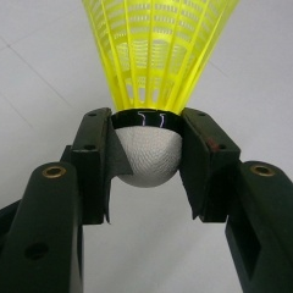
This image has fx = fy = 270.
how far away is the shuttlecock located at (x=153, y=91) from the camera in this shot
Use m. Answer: The camera is 0.102 m from the shuttlecock located at (x=153, y=91).
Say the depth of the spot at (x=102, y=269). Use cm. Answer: 15.5 cm.
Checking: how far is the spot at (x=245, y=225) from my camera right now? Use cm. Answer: That's 7.4 cm.
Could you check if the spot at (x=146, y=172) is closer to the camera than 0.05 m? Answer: no
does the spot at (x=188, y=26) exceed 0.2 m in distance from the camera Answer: no
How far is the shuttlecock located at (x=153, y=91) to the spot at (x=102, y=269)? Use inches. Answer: Around 4.4 in.
